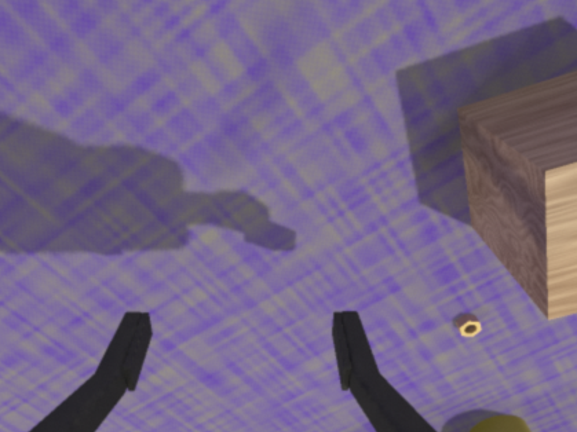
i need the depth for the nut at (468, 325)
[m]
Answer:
~0.223 m
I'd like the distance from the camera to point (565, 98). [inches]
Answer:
~5.7 in
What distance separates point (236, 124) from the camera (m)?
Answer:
~0.161 m
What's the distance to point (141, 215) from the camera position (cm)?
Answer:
~17.8 cm
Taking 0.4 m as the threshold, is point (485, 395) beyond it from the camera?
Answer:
no
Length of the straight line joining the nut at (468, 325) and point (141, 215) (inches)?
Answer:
~6.6 in
